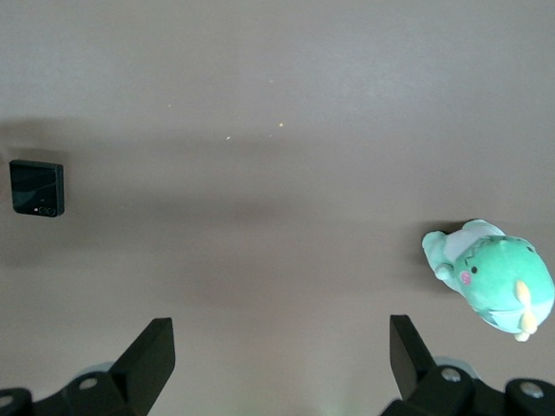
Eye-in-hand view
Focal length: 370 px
Distance from the claw tips to the plush toy at (499, 273) is estimated at 13 inches.
